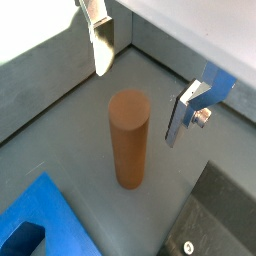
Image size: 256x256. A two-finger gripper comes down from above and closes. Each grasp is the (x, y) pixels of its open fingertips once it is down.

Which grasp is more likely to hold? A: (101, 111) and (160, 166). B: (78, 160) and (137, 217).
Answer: A

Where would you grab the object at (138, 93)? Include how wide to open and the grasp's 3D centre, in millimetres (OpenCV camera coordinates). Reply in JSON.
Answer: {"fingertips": [[101, 134], [157, 133]], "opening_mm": 61, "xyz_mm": [4, 4, 172]}

